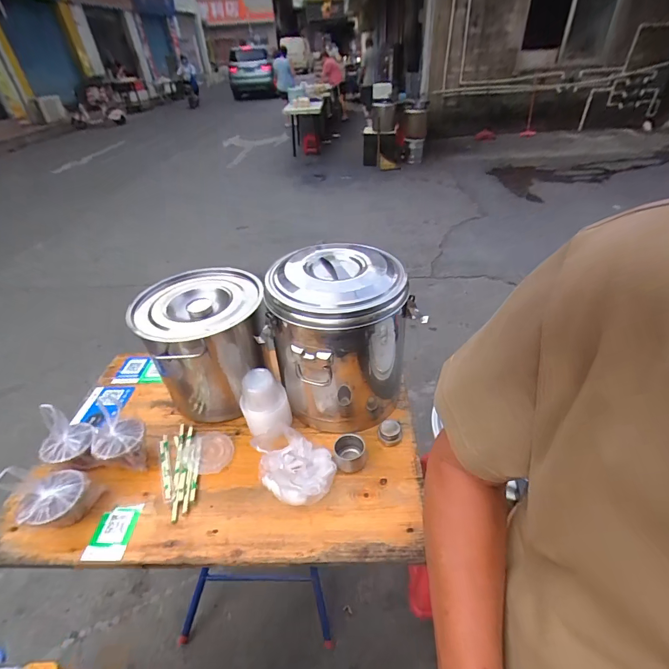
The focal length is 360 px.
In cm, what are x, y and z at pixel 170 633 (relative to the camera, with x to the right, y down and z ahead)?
(-57.1, 103.9, 128.5)

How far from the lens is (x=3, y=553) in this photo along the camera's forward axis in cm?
74.7

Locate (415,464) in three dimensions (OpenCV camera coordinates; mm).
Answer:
(190, 303, 852)

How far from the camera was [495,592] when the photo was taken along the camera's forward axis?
34.0cm

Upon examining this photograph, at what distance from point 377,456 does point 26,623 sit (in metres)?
1.44

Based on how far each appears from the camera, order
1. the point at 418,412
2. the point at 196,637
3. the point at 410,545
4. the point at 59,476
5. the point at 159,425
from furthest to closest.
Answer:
the point at 418,412 > the point at 196,637 > the point at 159,425 > the point at 59,476 > the point at 410,545

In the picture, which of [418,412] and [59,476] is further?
[418,412]

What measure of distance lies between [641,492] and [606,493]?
23 mm

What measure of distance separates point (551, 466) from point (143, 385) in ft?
3.65

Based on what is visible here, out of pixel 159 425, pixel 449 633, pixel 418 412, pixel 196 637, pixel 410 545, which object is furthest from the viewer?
pixel 418 412

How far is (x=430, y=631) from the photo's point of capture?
117.2cm

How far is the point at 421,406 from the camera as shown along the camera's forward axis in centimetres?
193.0

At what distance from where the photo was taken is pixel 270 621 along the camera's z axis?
4.050ft

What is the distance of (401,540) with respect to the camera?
715 millimetres

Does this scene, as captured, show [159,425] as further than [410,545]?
Yes

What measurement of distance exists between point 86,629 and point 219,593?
0.45 metres

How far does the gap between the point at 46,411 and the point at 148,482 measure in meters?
0.28

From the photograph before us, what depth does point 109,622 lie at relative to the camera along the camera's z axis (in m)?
1.26

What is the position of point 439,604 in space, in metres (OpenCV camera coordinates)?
(0.100, 0.256, 0.346)

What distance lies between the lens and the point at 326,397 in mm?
1019

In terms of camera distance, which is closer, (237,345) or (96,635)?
(237,345)

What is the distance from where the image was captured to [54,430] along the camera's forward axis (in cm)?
84.3

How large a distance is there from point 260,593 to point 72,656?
2.026ft
